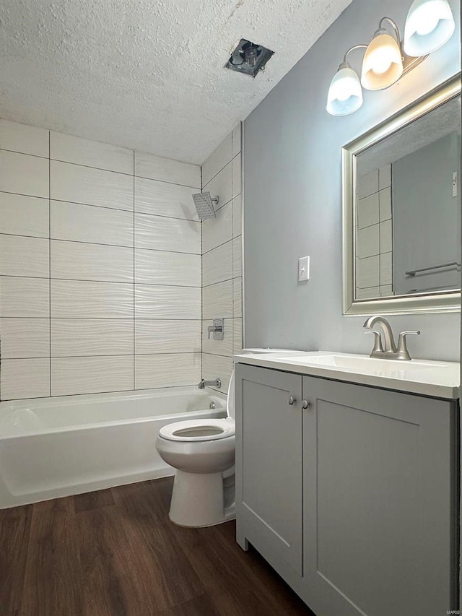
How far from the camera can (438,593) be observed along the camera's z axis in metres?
0.71

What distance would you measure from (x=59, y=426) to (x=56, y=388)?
26 centimetres

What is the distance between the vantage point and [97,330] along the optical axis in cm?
271

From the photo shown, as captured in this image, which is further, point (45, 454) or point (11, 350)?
point (11, 350)

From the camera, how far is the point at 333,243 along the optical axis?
1.64 meters

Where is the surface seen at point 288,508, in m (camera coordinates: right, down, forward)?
(0.19, 0.65, 1.17)

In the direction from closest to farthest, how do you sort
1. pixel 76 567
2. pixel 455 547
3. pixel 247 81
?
pixel 455 547 < pixel 76 567 < pixel 247 81

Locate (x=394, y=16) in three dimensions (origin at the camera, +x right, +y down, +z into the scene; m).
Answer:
(0.61, -1.09, 1.34)

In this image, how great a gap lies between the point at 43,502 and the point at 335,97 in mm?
2425

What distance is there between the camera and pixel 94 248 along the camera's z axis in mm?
2715

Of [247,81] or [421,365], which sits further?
[247,81]

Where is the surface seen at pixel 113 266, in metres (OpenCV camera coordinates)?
(-0.91, -0.32, 2.78)

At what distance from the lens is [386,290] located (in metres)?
1.38

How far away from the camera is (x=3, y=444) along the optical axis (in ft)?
6.20

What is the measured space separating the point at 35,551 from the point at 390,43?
2384 mm

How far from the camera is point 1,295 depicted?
7.97 feet

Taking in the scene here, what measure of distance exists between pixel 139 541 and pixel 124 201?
2284 mm

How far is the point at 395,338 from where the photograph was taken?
4.35 ft

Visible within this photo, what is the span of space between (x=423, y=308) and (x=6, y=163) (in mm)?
2710

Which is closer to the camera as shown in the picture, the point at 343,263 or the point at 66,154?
the point at 343,263

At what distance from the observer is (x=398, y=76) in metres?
1.29

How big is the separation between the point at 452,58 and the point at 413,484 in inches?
49.8

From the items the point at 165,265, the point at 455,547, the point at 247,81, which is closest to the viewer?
the point at 455,547
